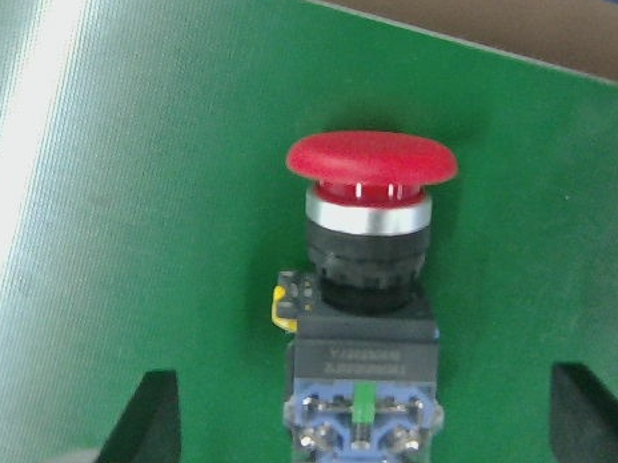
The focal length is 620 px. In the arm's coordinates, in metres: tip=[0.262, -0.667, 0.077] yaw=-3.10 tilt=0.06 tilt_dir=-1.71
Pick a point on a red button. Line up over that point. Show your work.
Red button: at (357, 166)
Going straight down, the gripper lands at: (359, 379)
Gap right in the image: about -0.001 m
Gap up in the image: about 0.056 m
Image right, in the arm's axes = (cos(yaw), sin(yaw)) = (cos(-3.10), sin(-3.10)) = (-0.999, -0.042)
Image up, in the arm's axes = (-sin(yaw), cos(yaw)) = (0.042, -0.999)
Move = gap right * image right + gap up * image up = -0.001 * (-0.999, -0.042) + 0.056 * (0.042, -0.999) = (0.003, -0.056) m
New position = tip + move = (0.262, -0.667) + (0.003, -0.056) = (0.265, -0.723) m
Distance to move = sqrt(0.003^2 + (-0.056)^2) = 0.056 m
Lined up already (within 0.02 m)? 0.056 >= 0.02, so no
